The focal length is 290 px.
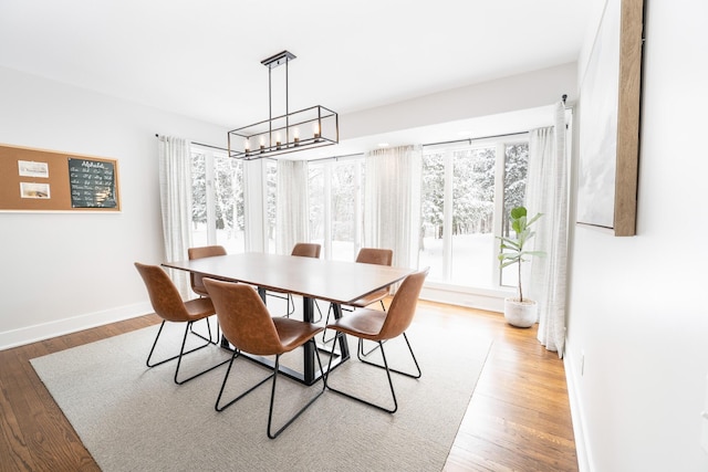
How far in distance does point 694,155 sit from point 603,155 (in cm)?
68

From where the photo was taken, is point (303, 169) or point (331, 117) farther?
point (303, 169)

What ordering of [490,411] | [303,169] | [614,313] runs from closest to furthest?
[614,313]
[490,411]
[303,169]

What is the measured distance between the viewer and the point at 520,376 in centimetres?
227

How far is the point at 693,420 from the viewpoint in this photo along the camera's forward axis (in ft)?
1.79

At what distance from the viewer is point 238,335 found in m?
1.67

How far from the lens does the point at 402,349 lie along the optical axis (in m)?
2.69

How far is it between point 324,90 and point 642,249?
10.2 ft

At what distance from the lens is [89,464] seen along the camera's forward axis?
1483 mm

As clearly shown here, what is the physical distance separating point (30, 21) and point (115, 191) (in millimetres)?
1784

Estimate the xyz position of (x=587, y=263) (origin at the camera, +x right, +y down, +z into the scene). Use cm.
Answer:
(143, 17, 180)

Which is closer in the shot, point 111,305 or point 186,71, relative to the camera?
point 186,71

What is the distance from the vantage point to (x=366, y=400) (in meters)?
1.95

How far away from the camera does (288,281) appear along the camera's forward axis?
2.04m

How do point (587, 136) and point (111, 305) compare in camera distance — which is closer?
point (587, 136)

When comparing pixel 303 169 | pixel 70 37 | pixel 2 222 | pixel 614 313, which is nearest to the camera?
pixel 614 313

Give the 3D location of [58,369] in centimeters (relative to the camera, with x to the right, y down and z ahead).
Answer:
(-239, 108, 237)

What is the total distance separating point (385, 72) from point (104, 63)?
8.41 ft

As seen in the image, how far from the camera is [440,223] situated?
14.0 ft

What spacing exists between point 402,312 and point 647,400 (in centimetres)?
114

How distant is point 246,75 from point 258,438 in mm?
3024

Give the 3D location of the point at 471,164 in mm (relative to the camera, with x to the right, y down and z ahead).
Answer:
(1605, -980, 4004)

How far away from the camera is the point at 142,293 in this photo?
12.2 feet
